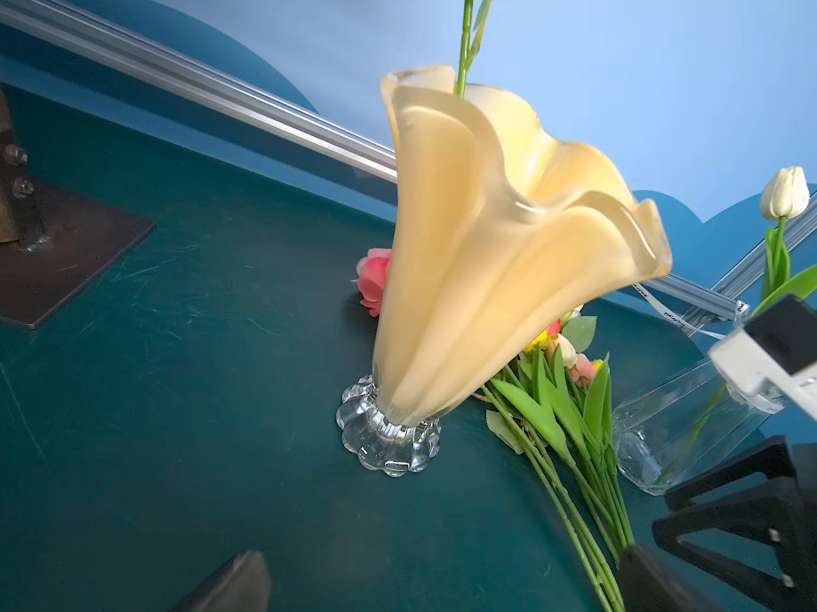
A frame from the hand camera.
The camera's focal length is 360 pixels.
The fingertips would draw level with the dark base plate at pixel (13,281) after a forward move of 169 millimetres.
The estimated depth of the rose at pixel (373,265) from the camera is 343 millimetres.
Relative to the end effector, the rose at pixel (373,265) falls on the left.
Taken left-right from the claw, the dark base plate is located 284 millimetres to the left.
